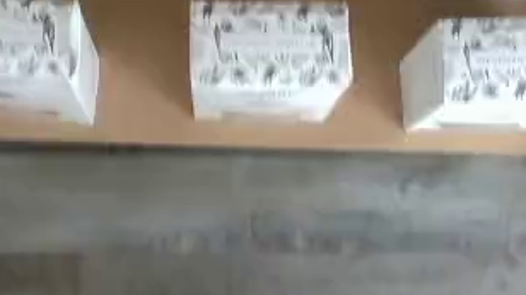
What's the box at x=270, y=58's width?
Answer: 121 millimetres
